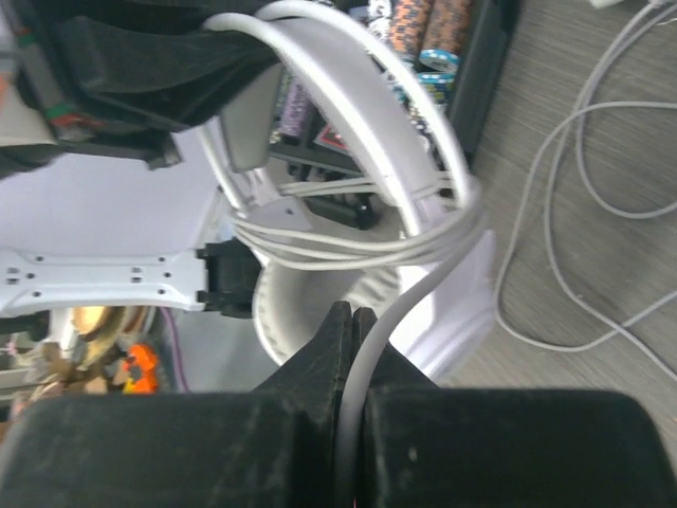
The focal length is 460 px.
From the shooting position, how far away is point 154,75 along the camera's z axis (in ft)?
0.563

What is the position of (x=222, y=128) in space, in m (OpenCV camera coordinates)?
(-0.066, -0.072, 0.267)

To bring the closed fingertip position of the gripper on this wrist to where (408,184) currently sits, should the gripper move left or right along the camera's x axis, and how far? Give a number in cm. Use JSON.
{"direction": "right", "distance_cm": 2.2}

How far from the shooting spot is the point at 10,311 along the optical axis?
43.7 cm

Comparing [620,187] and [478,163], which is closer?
[620,187]

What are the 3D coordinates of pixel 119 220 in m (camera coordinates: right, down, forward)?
(-0.360, -0.055, 0.769)

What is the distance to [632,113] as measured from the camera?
1.107 feet

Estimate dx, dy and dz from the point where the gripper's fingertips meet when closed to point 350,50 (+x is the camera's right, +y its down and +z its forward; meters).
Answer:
(0.000, -0.097, 0.024)

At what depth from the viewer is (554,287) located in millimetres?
368

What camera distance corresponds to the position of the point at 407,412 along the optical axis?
3.3 centimetres

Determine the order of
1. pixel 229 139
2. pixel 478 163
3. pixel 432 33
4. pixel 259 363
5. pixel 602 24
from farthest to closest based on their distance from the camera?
pixel 259 363, pixel 478 163, pixel 432 33, pixel 602 24, pixel 229 139

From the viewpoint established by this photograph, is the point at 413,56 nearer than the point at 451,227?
No

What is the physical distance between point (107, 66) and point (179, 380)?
806 millimetres

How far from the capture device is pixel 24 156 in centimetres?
19.3

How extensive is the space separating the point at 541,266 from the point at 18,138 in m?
0.358

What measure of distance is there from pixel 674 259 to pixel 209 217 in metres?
0.711

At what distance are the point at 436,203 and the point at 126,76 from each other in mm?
120

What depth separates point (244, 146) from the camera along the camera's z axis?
275 millimetres

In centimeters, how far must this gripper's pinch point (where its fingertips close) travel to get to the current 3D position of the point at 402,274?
5.2

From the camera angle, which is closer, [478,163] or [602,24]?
[602,24]

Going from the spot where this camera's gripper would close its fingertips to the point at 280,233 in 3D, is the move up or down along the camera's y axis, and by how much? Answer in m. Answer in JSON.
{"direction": "up", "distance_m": 0.030}

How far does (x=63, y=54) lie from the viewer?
153 millimetres

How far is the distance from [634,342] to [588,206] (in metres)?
0.109

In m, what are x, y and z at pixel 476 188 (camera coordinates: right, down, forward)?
(0.055, -0.026, 0.180)

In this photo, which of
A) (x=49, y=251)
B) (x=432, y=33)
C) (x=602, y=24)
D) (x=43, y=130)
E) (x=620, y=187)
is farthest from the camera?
(x=49, y=251)

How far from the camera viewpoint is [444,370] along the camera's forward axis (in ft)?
0.722

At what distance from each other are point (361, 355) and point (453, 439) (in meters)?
0.064
